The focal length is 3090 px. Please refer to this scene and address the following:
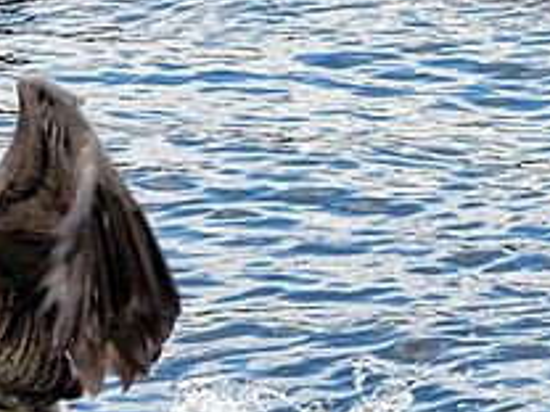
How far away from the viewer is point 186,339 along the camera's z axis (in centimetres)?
1175

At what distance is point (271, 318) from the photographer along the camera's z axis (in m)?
12.0

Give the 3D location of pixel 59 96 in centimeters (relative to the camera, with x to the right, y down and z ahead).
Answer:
(-49, -25, 700)

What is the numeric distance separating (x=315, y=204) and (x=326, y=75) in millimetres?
2172

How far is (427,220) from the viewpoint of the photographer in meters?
13.2

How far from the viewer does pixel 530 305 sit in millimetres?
12343

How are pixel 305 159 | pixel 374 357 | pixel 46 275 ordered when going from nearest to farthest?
1. pixel 46 275
2. pixel 374 357
3. pixel 305 159

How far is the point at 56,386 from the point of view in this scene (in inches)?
318

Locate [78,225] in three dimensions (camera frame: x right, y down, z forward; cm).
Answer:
(-43, 4, 674)

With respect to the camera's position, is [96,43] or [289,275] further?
[96,43]

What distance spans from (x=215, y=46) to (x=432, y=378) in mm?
5331

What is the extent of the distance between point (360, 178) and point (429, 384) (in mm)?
2647

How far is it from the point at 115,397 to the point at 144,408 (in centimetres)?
16

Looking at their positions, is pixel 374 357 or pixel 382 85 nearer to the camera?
pixel 374 357

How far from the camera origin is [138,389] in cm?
1120

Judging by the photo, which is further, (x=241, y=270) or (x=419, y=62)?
(x=419, y=62)

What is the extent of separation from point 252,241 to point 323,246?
309 millimetres

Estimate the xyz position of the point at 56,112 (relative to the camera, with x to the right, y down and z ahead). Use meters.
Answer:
(-0.50, -0.21, 7.05)

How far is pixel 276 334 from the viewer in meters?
11.8

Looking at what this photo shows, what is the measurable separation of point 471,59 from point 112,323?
871 centimetres

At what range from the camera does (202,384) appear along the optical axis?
441 inches

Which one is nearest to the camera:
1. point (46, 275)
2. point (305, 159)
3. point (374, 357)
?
point (46, 275)

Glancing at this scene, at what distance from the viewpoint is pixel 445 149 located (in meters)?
14.2
